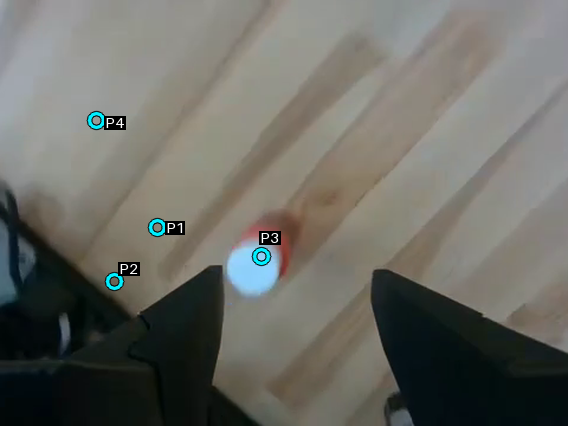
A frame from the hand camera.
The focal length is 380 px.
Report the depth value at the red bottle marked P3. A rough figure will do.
8 inches
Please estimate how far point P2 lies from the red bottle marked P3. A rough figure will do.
7 inches
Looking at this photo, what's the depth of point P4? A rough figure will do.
11 inches
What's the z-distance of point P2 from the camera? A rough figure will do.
12 inches
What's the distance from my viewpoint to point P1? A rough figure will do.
12 inches
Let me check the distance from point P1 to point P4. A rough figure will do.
4 inches
